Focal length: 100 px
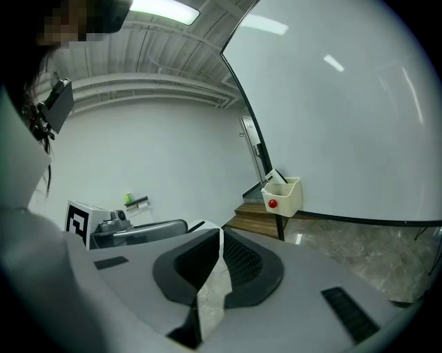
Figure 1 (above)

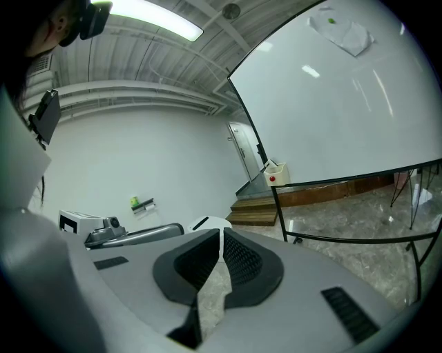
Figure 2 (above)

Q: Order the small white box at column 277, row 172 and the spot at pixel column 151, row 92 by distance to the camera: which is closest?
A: The small white box at column 277, row 172
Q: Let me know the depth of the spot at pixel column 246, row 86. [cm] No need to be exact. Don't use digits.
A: Fifty-four centimetres
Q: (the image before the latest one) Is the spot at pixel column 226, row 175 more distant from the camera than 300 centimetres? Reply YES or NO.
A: NO
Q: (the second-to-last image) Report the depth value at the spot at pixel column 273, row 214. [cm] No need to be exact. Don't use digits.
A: One hundred forty centimetres
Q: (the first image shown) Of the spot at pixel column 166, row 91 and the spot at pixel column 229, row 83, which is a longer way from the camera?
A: The spot at pixel column 229, row 83
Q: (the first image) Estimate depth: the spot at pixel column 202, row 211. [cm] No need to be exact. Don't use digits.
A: One hundred fifty-six centimetres
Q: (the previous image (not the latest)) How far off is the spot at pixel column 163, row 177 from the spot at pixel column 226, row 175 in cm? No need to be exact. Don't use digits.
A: One hundred thirteen centimetres
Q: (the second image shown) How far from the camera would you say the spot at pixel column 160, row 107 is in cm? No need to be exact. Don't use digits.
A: One hundred fifty-three centimetres
